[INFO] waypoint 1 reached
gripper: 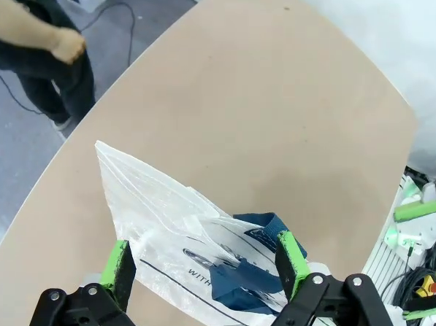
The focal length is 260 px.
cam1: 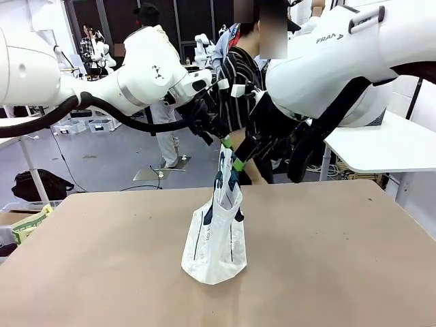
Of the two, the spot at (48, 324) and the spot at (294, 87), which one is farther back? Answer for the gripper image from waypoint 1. spot at (294, 87)
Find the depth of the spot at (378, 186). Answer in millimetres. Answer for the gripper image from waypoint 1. 512
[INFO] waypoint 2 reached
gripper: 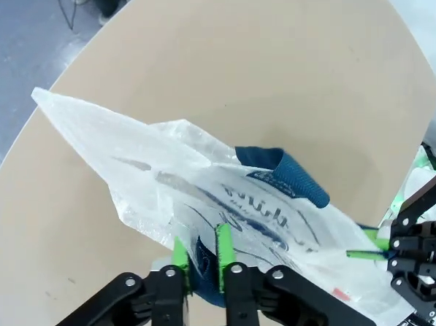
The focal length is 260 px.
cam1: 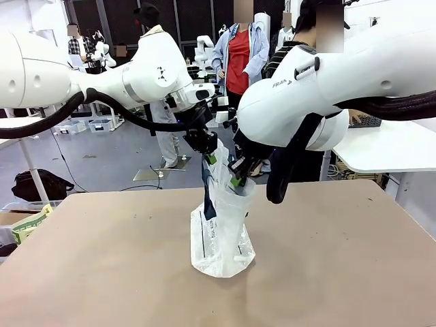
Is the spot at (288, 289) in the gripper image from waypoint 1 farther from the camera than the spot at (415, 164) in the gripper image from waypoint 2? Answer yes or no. no
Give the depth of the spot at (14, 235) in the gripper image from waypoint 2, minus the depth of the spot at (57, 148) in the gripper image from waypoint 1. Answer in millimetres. -864
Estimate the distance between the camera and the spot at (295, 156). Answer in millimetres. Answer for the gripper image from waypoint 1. 464
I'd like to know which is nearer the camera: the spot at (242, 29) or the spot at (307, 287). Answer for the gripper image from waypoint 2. spot at (307, 287)
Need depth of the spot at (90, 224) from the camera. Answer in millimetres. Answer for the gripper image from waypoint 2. 338
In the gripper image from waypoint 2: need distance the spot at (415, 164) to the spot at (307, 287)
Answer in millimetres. 842
